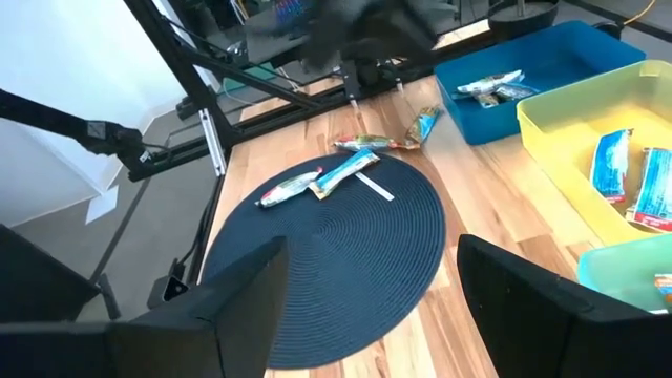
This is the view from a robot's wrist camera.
camera range to the spot at pixel (x=639, y=156) (centimeters): 41.7
camera range to the spot at pixel (x=358, y=176) (centimeters): 56.9
depth at the spot at pixel (x=80, y=100) (centimeters): 286.7
